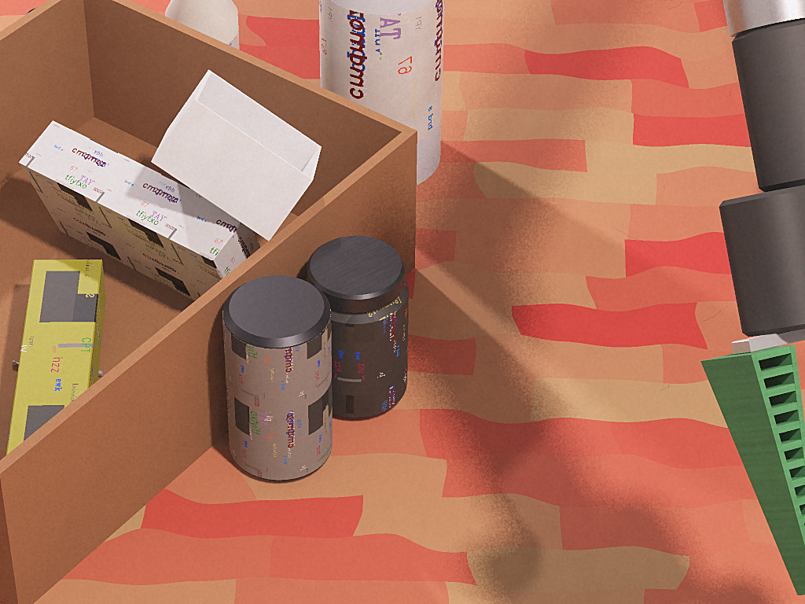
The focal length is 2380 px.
<question>Distance of the bin at (237, 156) from camera < 3 m? True or false?</question>
<answer>True</answer>
<question>Determine the distance from the box at (135, 212) to the can at (278, 377). In metres, please. Answer in a sentence.</question>
<answer>They're about 0.19 m apart.</answer>
<question>What distance is the can at (278, 377) from the camera at? In metres, please. Answer in a sentence.</question>
<answer>It's about 1.44 m away.</answer>
<question>Distance from the jar at (364, 322) to the bin at (237, 156)? In metres, please. Tell me briefly.</question>
<answer>Estimated: 0.14 m.</answer>
<question>distance camera the jar at (364, 322)
In metres, please. Tell me briefly.</question>
<answer>1.49 m from the camera.</answer>
<question>From this vantage point, how far off is the box at (135, 212)? In metres, please. Tell me briefly.</question>
<answer>About 1.57 m from the camera.</answer>
<question>How far does pixel (33, 498) lie from the point of view of this shot? In metres, please. Tell me briefly.</question>
<answer>Somewhere near 1.38 m.</answer>
<question>what is distance of pixel (408, 66) to the camera
In metres, please. Answer in a sentence.</question>
<answer>That's 1.66 m.</answer>
